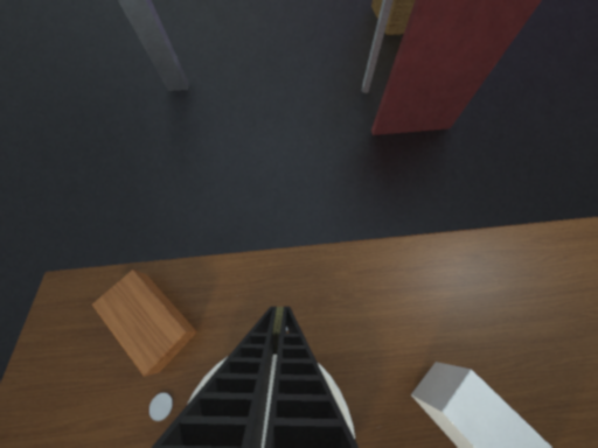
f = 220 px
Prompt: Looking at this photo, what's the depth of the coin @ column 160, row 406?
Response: 24.8 cm

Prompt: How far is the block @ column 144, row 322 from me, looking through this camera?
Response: 25.9 cm

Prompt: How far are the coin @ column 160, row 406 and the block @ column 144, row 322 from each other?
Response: 9.2 cm

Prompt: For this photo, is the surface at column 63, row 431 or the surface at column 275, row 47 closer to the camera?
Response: the surface at column 63, row 431

